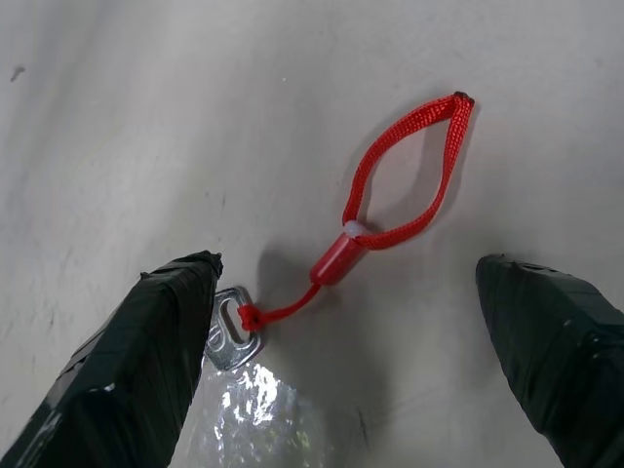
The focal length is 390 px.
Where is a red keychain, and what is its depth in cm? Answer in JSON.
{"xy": [453, 107], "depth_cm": 10.7}
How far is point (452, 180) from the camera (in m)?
0.106
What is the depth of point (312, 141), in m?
0.126
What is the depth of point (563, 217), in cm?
9.8
